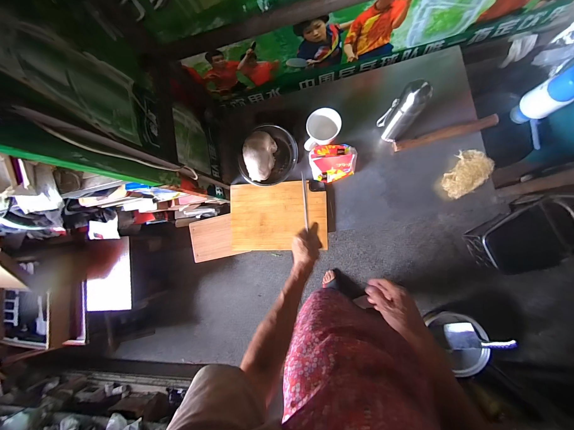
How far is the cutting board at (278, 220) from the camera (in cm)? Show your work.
Edges: (230, 214), (327, 214)
Physical span ~ 32.1 cm
Span in the image = 327 - 230 = 97 px
Focal length ~ 240 px
Depth = focal length * physical span / span in the image = 240 * 32.1 / 97 = 79.4 cm
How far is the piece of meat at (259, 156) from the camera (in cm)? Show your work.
Edges: (259, 131), (259, 182)
Physical span ~ 16.5 cm
Span in the image = 182 - 131 = 51 px
Depth = focal length * physical span / span in the image = 240 * 16.5 / 51 = 77.6 cm
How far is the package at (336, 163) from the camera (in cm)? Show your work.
Edges: (308, 161), (356, 161)
Physical span ~ 15.0 cm
Span in the image = 356 - 308 = 48 px
Depth = focal length * physical span / span in the image = 240 * 15.0 / 48 = 75.0 cm
